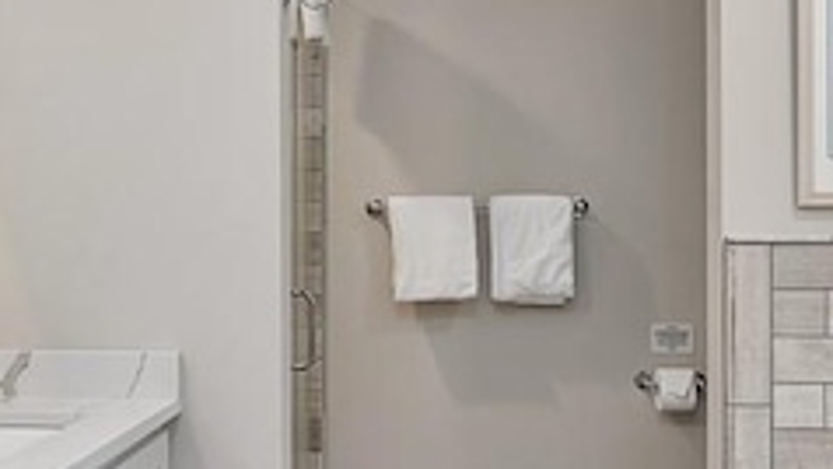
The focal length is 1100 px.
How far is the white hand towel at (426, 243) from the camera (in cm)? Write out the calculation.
Opposite edges: (432, 195), (432, 302)
Actual size: about 35.1 cm
Size in pixels = 302 - 195 = 107 px
Depth = focal length * actual size / size in pixels = 1100 * 35.1 / 107 = 360.8 cm
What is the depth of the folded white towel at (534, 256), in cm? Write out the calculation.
Opposite edges: (534, 194), (534, 306)
Actual size: about 36.1 cm
Size in pixels = 306 - 194 = 112 px
Depth = focal length * actual size / size in pixels = 1100 * 36.1 / 112 = 354.6 cm
